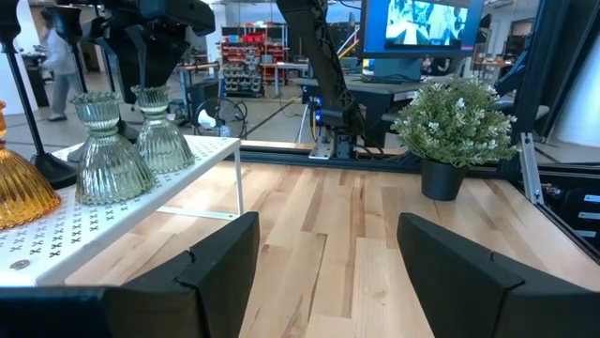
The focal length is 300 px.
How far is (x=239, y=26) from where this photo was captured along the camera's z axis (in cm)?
389.2

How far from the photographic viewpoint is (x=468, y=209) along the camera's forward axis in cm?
55.2

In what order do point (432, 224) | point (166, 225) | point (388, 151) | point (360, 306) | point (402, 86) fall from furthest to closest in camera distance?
point (402, 86) → point (388, 151) → point (166, 225) → point (360, 306) → point (432, 224)

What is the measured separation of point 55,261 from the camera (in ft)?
0.653

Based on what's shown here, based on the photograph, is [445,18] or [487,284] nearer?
[487,284]

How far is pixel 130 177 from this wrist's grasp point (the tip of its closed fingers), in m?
0.248

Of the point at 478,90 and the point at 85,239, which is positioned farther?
the point at 478,90

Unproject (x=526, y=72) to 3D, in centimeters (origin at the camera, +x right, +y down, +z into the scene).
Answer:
(42.9, -19.0, 57.6)

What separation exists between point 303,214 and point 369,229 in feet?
0.384

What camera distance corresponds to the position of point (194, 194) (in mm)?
598

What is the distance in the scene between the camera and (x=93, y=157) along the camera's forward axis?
0.906 ft

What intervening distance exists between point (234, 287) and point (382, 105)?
3.333 ft

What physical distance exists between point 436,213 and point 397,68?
2.728 ft

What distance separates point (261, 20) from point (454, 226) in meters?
4.061

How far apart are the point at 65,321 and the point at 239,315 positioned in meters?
0.054

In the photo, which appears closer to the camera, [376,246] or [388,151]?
[376,246]

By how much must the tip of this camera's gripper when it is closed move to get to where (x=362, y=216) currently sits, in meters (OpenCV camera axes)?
(0.093, 0.058, 0.418)

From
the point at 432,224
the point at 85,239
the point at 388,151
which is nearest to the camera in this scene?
the point at 432,224

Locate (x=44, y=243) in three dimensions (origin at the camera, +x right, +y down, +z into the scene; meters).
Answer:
(-0.187, 0.052, 0.217)

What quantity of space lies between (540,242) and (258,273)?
0.420 m

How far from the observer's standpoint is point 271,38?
400.5 cm

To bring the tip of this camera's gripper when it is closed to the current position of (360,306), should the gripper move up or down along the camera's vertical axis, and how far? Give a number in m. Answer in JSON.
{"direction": "down", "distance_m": 0.129}

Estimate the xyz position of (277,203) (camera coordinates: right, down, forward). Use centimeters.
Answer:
(-4.6, 5.8, 57.1)

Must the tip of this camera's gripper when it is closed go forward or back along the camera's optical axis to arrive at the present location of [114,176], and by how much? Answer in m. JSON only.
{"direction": "forward", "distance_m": 0.168}

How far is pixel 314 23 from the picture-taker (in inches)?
20.81

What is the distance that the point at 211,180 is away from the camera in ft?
2.173

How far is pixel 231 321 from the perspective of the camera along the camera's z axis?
0.078 metres
